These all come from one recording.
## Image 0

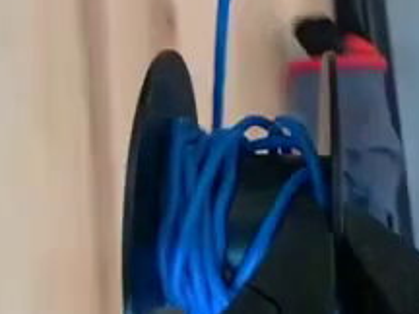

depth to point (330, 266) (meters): 0.078
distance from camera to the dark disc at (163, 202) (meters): 0.124
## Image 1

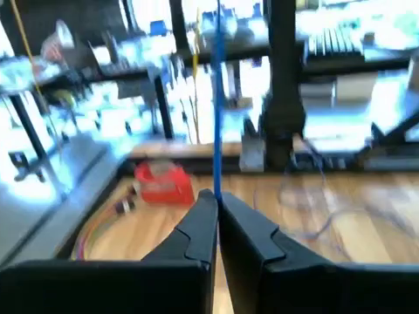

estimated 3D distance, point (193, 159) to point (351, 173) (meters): 0.295
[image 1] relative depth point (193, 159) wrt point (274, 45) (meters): 0.122
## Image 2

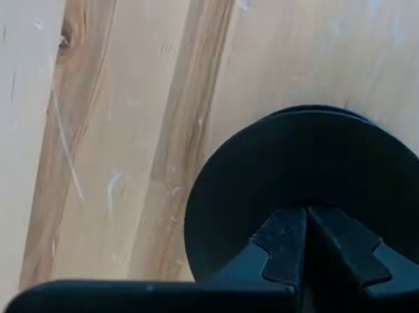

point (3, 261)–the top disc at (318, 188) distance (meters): 0.125
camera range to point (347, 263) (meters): 0.062
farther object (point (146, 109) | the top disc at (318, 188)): point (146, 109)
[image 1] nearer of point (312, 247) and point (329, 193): point (312, 247)
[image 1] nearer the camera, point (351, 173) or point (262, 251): point (262, 251)
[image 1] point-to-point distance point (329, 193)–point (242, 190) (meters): 0.142
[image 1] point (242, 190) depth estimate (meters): 0.511
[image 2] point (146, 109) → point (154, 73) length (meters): 0.013
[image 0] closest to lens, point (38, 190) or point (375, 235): point (375, 235)
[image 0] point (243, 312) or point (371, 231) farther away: point (371, 231)
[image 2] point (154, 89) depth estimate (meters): 0.128
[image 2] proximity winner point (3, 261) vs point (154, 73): point (154, 73)
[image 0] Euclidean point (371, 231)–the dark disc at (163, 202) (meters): 0.048
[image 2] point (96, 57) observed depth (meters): 0.132
